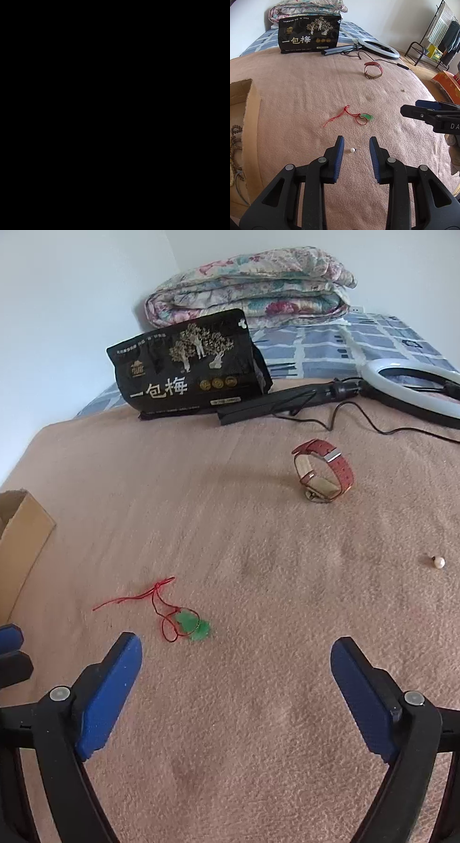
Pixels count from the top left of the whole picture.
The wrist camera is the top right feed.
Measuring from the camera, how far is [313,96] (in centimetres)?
24.5

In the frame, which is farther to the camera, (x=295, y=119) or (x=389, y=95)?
(x=389, y=95)

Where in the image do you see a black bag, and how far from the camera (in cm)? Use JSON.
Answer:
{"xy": [309, 35], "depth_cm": 30.7}

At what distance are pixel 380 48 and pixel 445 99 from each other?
1379mm

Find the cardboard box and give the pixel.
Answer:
(252, 109)

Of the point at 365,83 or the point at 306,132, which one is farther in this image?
the point at 365,83

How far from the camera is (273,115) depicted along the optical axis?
0.646 ft

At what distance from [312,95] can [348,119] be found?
102mm

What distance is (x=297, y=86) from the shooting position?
0.25 meters

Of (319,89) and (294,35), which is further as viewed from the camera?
(294,35)

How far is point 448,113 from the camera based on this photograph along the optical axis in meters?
0.10

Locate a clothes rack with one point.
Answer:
[443, 35]

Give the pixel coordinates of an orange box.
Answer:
[449,85]

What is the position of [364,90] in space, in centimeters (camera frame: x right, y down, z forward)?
(5.3, -6.6, 28.7)

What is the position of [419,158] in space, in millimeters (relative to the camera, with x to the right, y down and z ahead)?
(176, 106, 201)

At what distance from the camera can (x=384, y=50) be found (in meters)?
0.44

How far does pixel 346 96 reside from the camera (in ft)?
0.87

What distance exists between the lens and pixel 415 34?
1.32m

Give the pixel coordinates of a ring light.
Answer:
(378, 48)

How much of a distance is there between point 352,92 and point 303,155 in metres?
0.19

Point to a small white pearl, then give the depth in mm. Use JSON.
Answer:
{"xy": [352, 150], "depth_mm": 189}

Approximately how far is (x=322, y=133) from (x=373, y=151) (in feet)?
0.41

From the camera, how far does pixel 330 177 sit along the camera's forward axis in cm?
6.7
